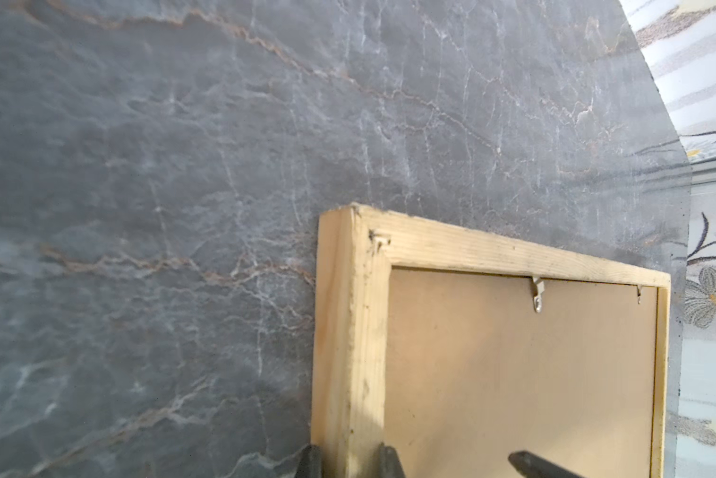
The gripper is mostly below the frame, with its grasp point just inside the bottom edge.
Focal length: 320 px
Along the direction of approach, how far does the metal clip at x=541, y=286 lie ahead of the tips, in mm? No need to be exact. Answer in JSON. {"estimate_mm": 89}
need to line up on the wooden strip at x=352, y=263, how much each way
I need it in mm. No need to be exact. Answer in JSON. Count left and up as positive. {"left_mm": -1, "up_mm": 52}
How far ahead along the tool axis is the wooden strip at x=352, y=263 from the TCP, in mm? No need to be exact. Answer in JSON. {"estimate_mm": 19}
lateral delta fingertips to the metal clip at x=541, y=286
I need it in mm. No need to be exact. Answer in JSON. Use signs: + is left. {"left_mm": -104}
